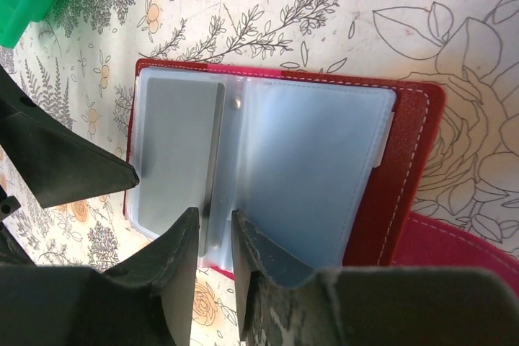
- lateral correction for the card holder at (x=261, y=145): right
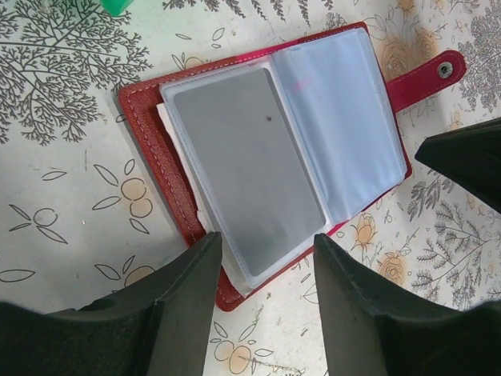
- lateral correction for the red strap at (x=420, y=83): right
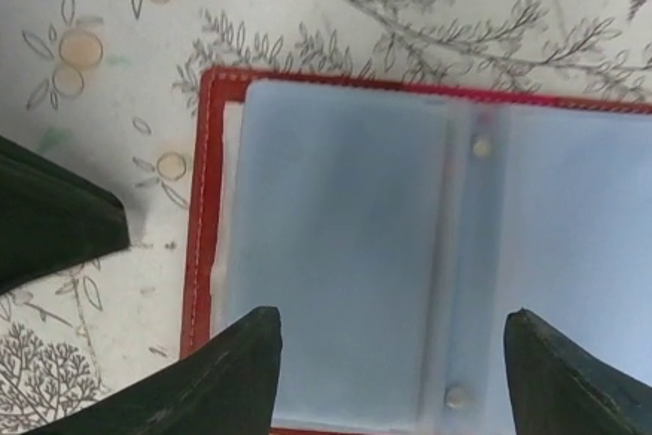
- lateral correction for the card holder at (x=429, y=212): right
